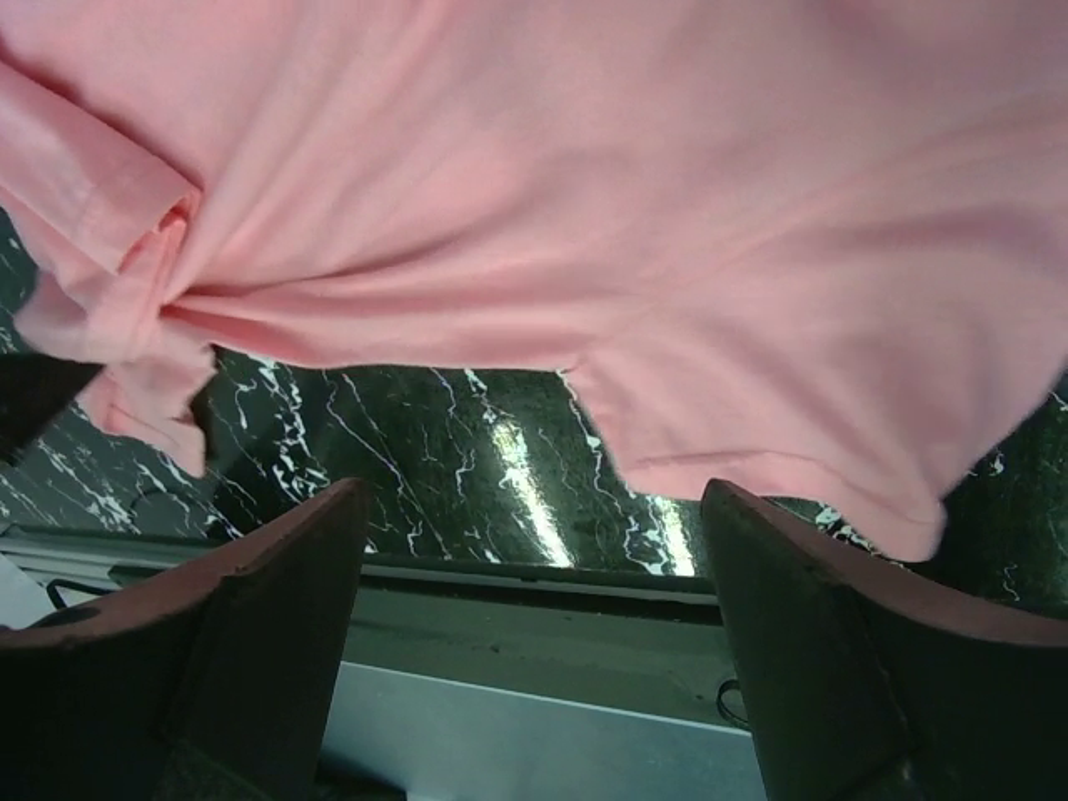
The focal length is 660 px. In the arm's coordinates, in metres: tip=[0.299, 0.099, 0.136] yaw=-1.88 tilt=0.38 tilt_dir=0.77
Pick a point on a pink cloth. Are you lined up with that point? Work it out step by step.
Pink cloth: pixel (773, 221)
Spot straight below the gripper: (651, 251)
Error right in the picture ≈ 0.041 m
Error up in the picture ≈ 0.017 m
Picture right, in the arm's axes = (cos(yaw), sin(yaw)) = (cos(-1.88), sin(-1.88)) = (-0.304, -0.953)
Picture up, in the arm's axes = (-sin(yaw), cos(yaw)) = (0.953, -0.304)
Move = error right * picture right + error up * picture up = 0.041 * (-0.304, -0.953) + 0.017 * (0.953, -0.304) = (0.004, -0.044) m
Goal = tip + move = (0.299, 0.099) + (0.004, -0.044) = (0.303, 0.055) m
Length of the move = sqrt(0.004^2 + (-0.044)^2) = 0.044 m
Lined up (within 0.02 m)? 0.044 >= 0.02, so no
